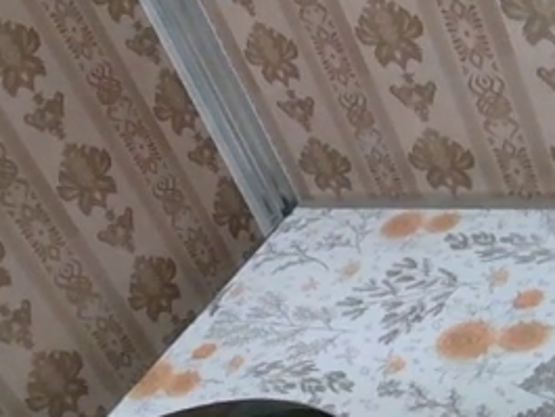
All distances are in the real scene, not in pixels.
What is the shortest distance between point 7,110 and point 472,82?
0.408 meters

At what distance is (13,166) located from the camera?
0.721 metres

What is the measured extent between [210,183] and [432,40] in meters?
0.298

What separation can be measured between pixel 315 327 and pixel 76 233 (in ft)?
0.814

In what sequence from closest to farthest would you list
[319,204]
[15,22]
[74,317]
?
[15,22] → [74,317] → [319,204]

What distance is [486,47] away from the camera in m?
0.682

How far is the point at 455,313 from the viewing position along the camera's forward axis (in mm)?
631

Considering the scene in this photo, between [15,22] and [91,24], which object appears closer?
[15,22]

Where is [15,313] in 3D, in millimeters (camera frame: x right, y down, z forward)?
(-237, 95, 723)

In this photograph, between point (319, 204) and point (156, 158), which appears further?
point (319, 204)

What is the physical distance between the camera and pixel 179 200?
0.859m

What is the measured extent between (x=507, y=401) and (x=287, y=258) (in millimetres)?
302

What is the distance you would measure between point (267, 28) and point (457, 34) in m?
0.200

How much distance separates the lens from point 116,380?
2.630 ft

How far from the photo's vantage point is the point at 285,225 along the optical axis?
0.858 meters

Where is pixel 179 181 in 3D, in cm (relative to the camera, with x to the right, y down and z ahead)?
(-10.5, -2.9, 85.9)

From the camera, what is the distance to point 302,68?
2.671ft

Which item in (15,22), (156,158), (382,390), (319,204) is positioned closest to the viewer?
(382,390)

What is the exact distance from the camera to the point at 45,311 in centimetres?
74.5

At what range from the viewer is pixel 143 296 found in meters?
0.827

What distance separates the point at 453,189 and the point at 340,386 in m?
0.267

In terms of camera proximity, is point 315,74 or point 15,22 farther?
point 315,74

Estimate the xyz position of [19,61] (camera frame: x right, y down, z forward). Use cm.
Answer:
(-23.5, -13.4, 72.4)
